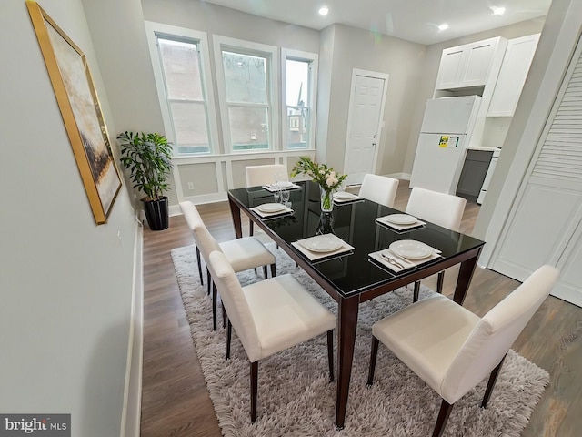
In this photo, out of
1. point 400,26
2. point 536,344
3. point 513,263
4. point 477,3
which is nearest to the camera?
point 536,344

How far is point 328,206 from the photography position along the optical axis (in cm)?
163

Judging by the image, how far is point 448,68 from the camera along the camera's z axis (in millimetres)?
4141

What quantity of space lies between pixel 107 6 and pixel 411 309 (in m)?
3.87

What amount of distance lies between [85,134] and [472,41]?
19.2 ft

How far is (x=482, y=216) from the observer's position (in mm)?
2256

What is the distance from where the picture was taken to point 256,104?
12.8 ft

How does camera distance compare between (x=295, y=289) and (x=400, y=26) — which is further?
(x=400, y=26)

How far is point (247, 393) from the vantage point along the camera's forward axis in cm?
122

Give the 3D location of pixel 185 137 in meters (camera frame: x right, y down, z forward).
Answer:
(-1.60, -1.24, 3.58)

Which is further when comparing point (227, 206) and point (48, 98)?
point (227, 206)

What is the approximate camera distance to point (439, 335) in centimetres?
104

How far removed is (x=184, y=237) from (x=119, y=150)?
1.28 meters

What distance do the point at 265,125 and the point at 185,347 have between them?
360cm

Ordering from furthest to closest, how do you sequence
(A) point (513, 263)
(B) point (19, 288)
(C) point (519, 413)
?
1. (A) point (513, 263)
2. (C) point (519, 413)
3. (B) point (19, 288)

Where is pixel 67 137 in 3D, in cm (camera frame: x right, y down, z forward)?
(-102, -37, 108)

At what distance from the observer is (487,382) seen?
1.19 m

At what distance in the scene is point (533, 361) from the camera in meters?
1.40

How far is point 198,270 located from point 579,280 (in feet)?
10.1

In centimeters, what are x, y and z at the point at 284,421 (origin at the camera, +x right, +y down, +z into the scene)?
(-3, 96, 111)

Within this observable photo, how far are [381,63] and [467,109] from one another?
5.94 ft

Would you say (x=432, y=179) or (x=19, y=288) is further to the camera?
(x=432, y=179)

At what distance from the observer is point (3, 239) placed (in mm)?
520
